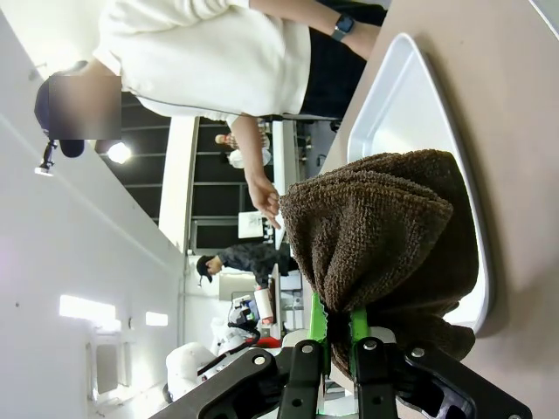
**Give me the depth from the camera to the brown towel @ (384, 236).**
~0.11 meters.

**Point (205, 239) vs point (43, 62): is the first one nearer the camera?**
Nope.

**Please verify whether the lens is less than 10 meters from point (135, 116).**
Yep.

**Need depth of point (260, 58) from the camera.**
~0.67 meters.

